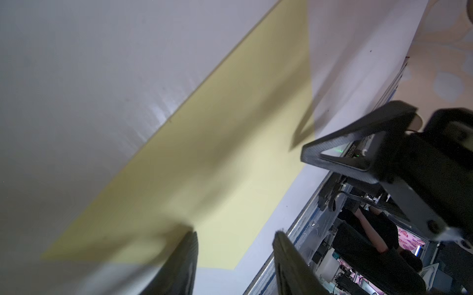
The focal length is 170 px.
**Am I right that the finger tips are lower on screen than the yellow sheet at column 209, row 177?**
yes

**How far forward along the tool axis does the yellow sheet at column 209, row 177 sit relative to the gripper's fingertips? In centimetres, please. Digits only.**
0.9

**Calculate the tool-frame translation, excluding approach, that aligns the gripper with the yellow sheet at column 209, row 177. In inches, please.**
0.6 to the left; 1.4 up

